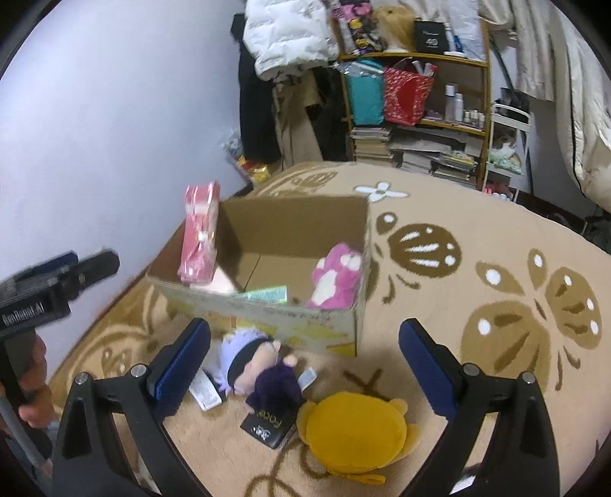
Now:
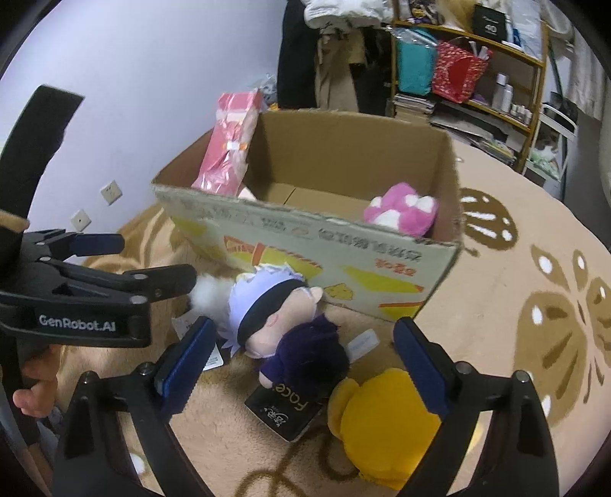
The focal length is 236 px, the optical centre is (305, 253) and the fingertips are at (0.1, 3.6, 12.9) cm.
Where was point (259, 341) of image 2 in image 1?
[242, 382]
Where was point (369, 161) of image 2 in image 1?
[311, 230]
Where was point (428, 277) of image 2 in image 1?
[345, 328]
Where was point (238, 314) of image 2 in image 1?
[226, 365]
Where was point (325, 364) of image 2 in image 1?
[287, 393]
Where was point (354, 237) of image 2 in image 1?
[285, 312]
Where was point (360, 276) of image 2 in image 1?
[304, 331]
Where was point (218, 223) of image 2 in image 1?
[201, 304]
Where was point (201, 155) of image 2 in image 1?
[180, 246]
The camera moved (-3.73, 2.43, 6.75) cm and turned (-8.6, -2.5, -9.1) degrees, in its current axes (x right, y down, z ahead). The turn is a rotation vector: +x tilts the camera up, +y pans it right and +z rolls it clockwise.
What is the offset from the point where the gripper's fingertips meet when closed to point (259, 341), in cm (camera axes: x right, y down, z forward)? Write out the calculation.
In image 1: (242, 382)
Lens distortion: too large to triangulate
Depth ≈ 14.9 cm
Right of the camera ≈ -3.1 cm
Down from the camera ≈ 5.9 cm
From the fingertips = (right, down, depth) − fingertips = (-3.1, 5.9, 14.9) − (0.1, 3.6, 12.9) = (-3.2, 2.3, 2.0) cm
If I closed now, would that point be between the fingertips? no
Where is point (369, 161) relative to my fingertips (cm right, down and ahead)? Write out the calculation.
In image 1: (311, 230)
Lens distortion: too large to triangulate
Depth ≈ 22.7 cm
Right of the camera ≈ 6.7 cm
Down from the camera ≈ -9.7 cm
From the fingertips = (right, down, depth) − fingertips = (6.7, -9.7, 22.7) − (0.1, 3.6, 12.9) = (6.6, -13.3, 9.8) cm
If I closed now, would that point be between the fingertips? no
